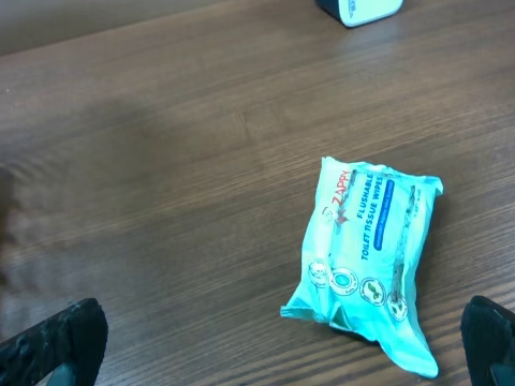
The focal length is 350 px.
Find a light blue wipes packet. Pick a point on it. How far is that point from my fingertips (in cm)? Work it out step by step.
Where the fingertips would meet: at (283, 317), depth ~ 9.5 cm
Light blue wipes packet: at (367, 228), depth ~ 19.1 cm
Forward = object depth - fingertip depth = 19.1 - 9.5 = 9.6 cm
Right of the fingertips ~ 4.5 cm
Down from the fingertips ~ -1.5 cm
Straight-line distance = sqrt(forward**2 + right**2 + down**2) = sqrt(9.6**2 + 4.5**2 + (-1.5)**2) = 10.7 cm
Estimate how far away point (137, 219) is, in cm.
26.0
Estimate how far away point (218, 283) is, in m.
0.218
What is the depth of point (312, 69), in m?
0.366
